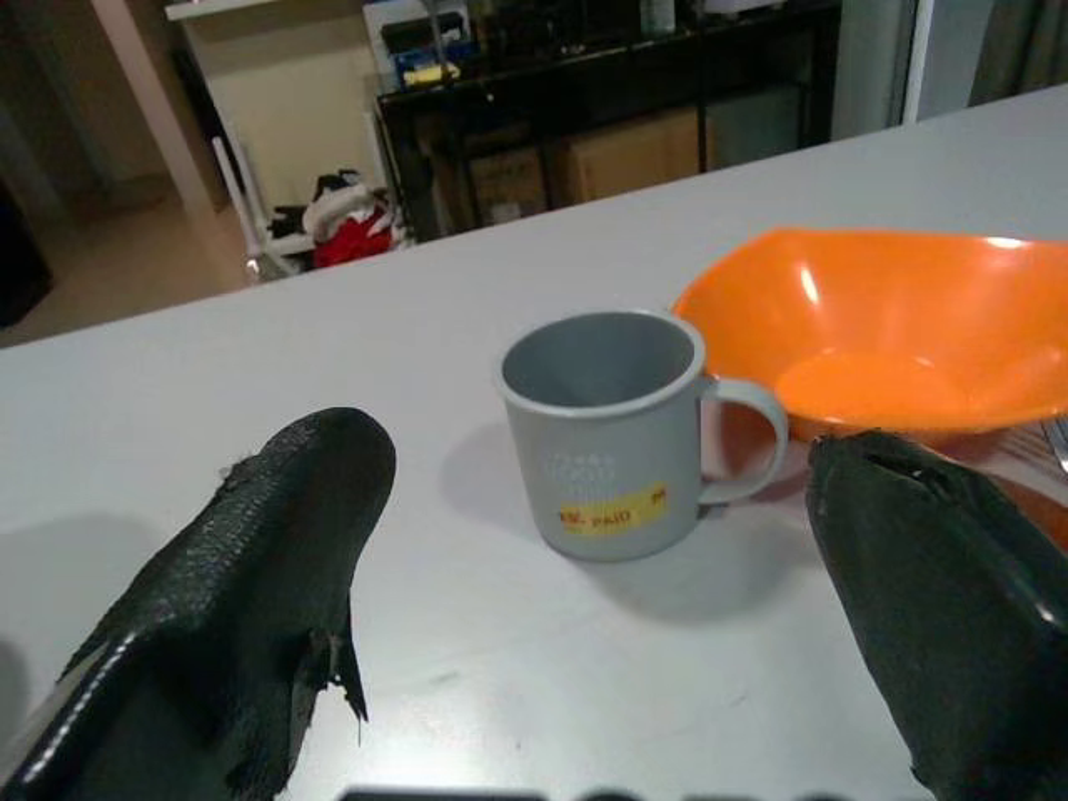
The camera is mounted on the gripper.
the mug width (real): 10 cm.
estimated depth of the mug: 24 cm.
